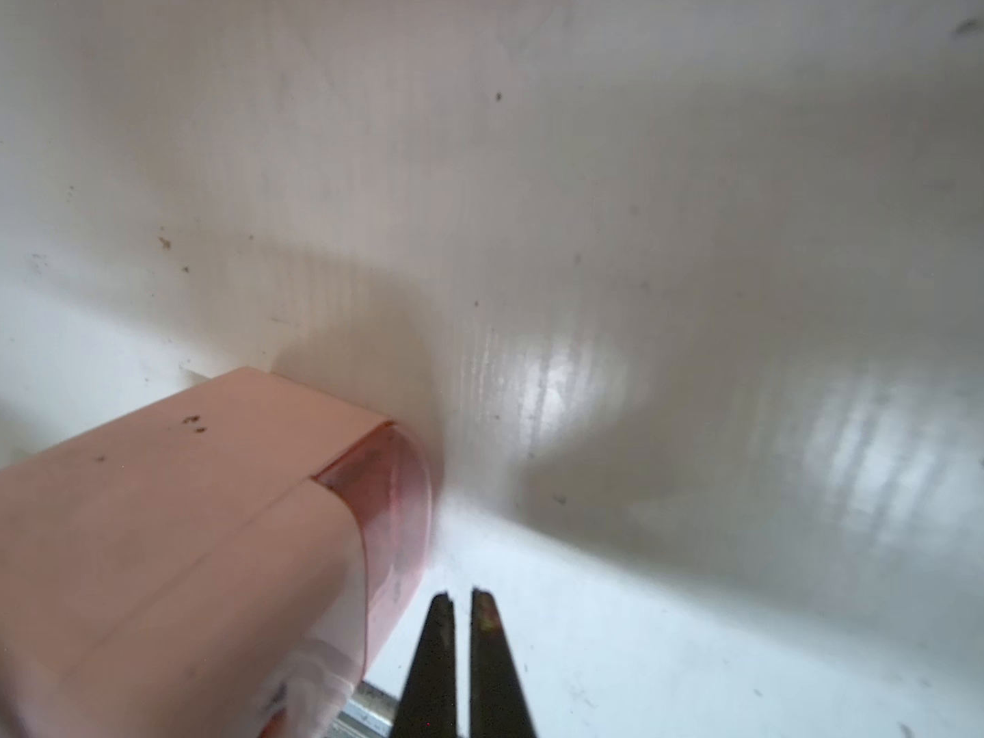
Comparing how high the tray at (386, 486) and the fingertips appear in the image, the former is higher.
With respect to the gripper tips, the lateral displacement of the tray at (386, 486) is 17 mm left.
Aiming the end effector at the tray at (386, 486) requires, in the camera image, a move up.
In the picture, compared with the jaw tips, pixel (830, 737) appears lower.
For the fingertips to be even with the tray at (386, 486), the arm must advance 19 mm.
